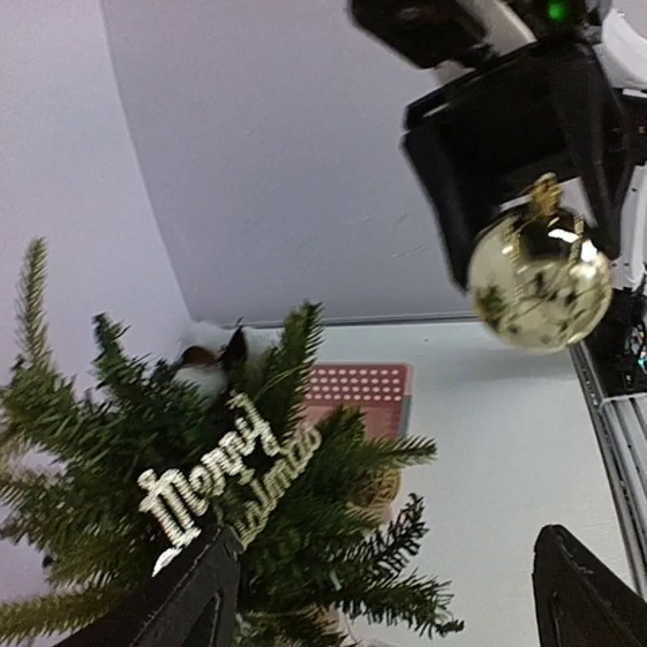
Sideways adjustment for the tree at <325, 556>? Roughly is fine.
3 centimetres to the left.
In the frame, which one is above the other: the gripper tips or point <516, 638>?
The gripper tips.
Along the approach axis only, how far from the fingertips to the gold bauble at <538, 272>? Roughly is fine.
About 7 centimetres.
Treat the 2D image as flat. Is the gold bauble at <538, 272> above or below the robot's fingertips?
Above.
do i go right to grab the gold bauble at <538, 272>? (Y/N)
Y.
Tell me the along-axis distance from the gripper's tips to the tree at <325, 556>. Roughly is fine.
About 7 centimetres.
